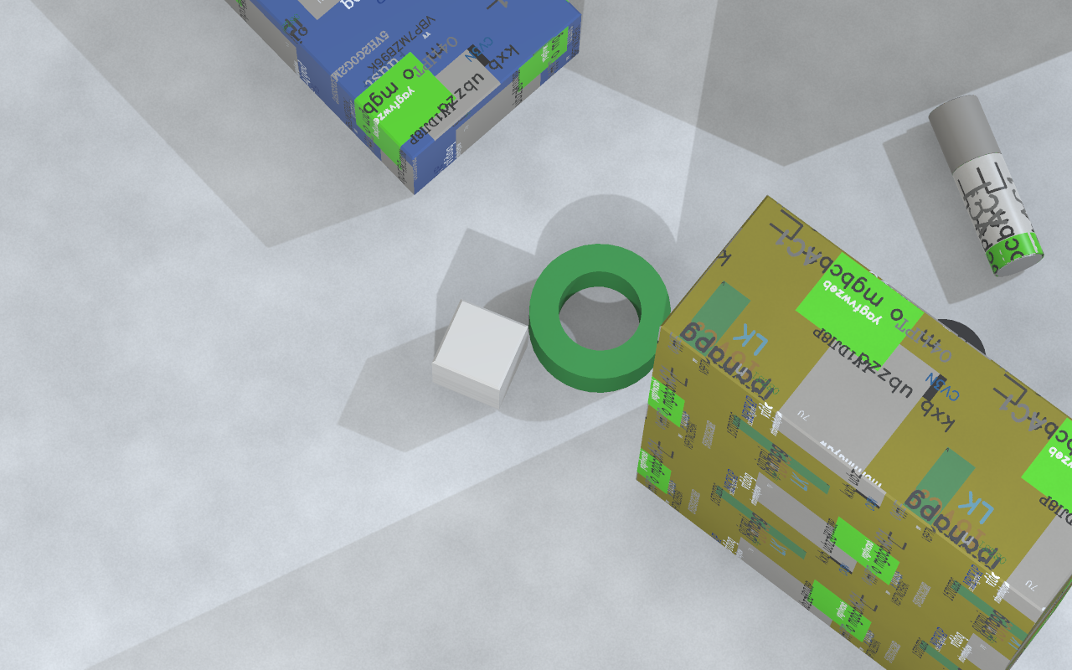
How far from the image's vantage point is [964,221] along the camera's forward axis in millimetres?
1412

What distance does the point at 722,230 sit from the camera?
4.623 ft

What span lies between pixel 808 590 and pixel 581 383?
0.121 meters

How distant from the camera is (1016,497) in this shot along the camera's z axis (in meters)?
1.174

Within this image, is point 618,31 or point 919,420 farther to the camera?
point 618,31

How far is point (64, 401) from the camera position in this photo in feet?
4.542

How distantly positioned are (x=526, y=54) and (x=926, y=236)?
0.174 m

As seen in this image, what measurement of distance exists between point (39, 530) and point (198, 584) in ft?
0.213

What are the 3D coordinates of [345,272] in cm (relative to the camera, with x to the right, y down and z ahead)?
(-7.5, -2.4, 140.2)

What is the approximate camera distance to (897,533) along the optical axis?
1201 mm

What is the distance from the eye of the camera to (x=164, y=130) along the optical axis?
1418 millimetres

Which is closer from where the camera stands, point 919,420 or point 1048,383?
point 919,420

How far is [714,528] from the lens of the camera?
4.455 feet

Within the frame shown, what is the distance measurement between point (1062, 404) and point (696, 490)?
6.28 inches

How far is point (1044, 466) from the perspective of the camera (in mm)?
1178

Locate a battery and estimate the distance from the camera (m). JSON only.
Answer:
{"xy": [986, 186], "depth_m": 1.394}

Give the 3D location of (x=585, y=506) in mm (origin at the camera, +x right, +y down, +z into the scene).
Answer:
(19, 66, 1375)
